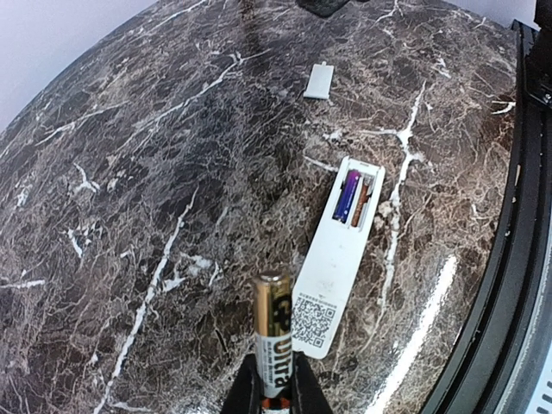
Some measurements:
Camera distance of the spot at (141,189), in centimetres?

26.3 cm

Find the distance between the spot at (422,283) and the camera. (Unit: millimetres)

191 mm

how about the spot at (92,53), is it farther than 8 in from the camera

yes

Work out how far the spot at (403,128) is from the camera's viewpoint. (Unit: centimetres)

25.9 cm

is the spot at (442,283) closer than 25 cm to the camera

yes

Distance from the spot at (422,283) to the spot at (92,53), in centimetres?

62.0 cm

